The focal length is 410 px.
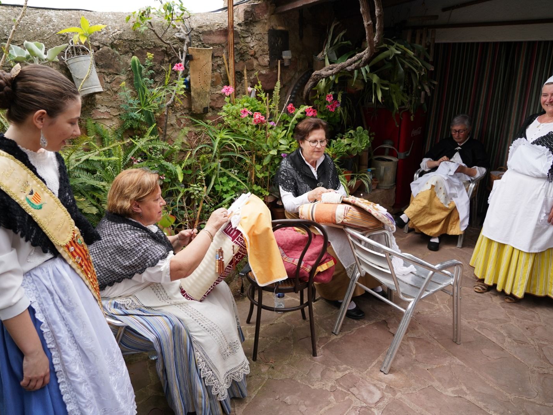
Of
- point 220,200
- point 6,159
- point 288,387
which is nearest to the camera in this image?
point 6,159

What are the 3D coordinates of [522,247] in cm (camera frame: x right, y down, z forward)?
(197, 32, 333)

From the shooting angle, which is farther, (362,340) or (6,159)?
(362,340)

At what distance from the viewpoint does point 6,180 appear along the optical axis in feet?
4.14

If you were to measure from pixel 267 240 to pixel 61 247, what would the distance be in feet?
3.39

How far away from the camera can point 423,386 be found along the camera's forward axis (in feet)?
8.23

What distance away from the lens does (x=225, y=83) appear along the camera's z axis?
418 centimetres

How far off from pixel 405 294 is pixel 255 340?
1011 millimetres

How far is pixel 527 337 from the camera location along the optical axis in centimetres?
302

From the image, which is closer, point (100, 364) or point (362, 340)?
point (100, 364)

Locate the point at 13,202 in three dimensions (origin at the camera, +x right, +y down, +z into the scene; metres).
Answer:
(-0.81, -0.02, 1.26)

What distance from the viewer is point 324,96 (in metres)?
4.39

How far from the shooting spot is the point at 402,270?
290cm

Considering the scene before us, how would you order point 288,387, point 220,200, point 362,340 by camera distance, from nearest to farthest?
1. point 288,387
2. point 362,340
3. point 220,200

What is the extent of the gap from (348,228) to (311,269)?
388 mm

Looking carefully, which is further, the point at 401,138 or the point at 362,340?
the point at 401,138

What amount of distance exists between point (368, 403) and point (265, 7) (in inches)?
144

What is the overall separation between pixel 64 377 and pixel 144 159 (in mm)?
2355

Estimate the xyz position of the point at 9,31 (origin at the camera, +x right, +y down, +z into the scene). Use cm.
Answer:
(-199, -131, 306)

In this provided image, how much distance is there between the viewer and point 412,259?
2.37 m

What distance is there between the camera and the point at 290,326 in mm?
3077

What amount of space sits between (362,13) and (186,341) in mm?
3006

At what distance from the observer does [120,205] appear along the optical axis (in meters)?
1.95
